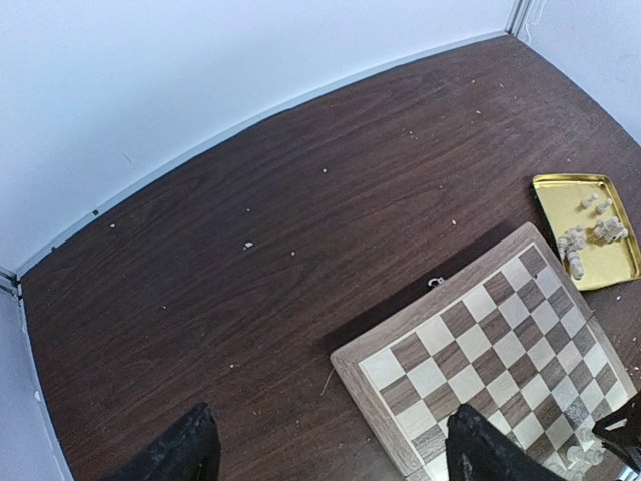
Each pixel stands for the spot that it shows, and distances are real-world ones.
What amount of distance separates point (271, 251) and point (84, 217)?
319 mm

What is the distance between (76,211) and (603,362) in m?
0.748

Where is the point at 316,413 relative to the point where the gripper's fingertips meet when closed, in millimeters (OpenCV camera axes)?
(-14, 111, 222)

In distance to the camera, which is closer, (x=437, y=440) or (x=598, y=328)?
(x=437, y=440)

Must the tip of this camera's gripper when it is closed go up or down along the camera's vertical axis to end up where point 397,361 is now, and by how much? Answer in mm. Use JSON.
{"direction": "down", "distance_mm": 52}

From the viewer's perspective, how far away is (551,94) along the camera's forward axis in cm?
51.4

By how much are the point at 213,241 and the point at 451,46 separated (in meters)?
0.581

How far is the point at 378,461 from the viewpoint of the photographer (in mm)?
293

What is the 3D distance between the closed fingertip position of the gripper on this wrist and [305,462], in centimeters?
25.8

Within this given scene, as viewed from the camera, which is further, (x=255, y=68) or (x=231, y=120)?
(x=231, y=120)

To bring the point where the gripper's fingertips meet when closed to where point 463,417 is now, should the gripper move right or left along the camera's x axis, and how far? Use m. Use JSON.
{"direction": "right", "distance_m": 0.037}

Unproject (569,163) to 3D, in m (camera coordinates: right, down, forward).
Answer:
(0.390, -0.142, 0.442)

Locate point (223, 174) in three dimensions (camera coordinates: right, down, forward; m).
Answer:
(-0.144, -0.104, 0.439)

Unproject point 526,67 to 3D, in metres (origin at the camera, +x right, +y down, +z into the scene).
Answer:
(0.408, -0.380, 0.548)

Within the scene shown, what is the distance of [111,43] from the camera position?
10.97 inches

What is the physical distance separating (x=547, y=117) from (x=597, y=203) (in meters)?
0.183

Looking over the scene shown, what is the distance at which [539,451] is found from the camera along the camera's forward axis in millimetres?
262

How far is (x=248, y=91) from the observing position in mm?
452

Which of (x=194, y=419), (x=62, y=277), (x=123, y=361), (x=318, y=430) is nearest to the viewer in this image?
(x=194, y=419)

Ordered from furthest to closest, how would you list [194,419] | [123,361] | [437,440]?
1. [123,361]
2. [437,440]
3. [194,419]

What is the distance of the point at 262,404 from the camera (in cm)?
32.0

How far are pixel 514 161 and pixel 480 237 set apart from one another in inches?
6.08

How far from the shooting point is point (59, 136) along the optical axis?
319 millimetres

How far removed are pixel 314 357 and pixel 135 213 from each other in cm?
31.4

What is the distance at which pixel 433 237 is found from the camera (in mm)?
393

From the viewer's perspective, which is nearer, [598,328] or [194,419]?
[194,419]

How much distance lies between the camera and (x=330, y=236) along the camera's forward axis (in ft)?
1.298
